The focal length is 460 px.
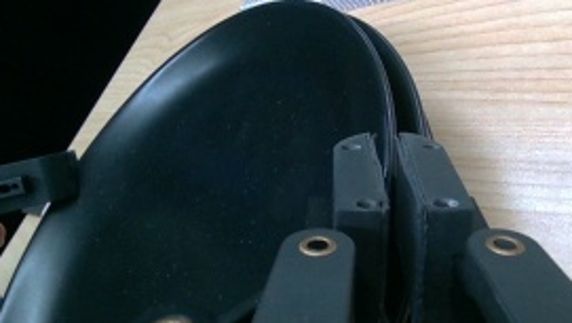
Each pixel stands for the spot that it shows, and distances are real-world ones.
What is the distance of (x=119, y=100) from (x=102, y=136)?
0.616ft

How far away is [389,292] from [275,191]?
105 millimetres

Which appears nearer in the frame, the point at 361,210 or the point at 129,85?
the point at 361,210

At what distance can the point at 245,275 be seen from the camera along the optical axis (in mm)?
182

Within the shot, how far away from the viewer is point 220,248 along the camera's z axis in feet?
0.654

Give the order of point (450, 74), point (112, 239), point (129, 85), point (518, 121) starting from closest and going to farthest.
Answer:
1. point (518, 121)
2. point (450, 74)
3. point (112, 239)
4. point (129, 85)

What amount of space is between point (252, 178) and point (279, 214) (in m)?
0.028

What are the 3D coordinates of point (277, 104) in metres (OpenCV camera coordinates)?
(-0.003, -0.025, 0.206)

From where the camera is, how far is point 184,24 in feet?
1.367

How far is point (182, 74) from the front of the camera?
0.826 ft

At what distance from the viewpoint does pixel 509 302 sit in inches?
2.24

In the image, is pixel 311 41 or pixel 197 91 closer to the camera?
pixel 311 41

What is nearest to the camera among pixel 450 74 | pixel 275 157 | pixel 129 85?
pixel 450 74

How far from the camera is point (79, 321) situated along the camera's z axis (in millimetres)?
219

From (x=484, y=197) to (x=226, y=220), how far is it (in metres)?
0.110

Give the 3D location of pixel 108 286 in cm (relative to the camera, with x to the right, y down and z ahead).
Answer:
(-7.9, 5.6, 22.3)

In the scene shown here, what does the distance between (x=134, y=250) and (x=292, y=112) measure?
0.330 ft

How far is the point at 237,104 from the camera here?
226mm

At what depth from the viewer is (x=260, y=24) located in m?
0.216

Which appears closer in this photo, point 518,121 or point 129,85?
point 518,121

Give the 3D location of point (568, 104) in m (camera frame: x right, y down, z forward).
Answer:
(0.089, -0.018, 0.134)

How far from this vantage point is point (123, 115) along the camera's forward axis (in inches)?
10.36

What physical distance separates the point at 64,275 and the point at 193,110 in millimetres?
99
